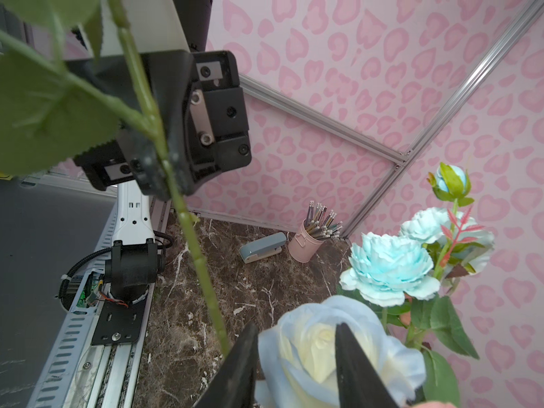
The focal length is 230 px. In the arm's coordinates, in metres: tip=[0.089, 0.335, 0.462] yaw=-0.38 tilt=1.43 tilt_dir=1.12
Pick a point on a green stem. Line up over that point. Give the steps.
Green stem: at (155, 139)
Where the gripper would land: below the image
Error right in the image ≈ -0.071 m
Error up in the image ≈ 0.020 m
Image right, in the arm's axes = (cos(yaw), sin(yaw)) = (cos(-0.38), sin(-0.38)) = (0.929, -0.371)
Image up, in the arm's axes = (-sin(yaw), cos(yaw)) = (0.371, 0.929)
Move = error right × image right + error up × image up = -0.071 × (0.929, -0.371) + 0.020 × (0.371, 0.929) = (-0.059, 0.045) m
New position = tip + move = (0.089, 0.335) + (-0.059, 0.045) = (0.030, 0.380) m
Length of the move = √((-0.059)² + 0.045²) = 0.074 m
Lined up before moving (within 0.02 m)? 0.074 ≥ 0.02, so no
